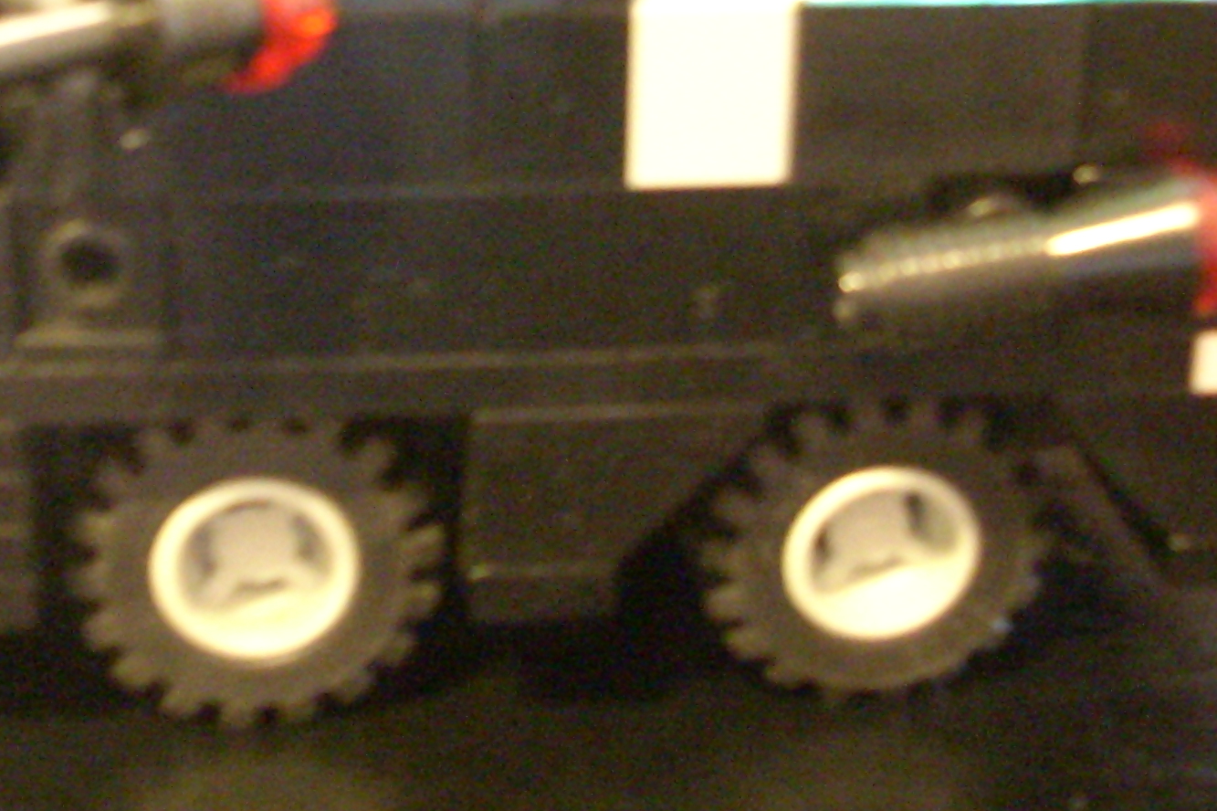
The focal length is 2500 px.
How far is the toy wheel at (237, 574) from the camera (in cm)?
14.7
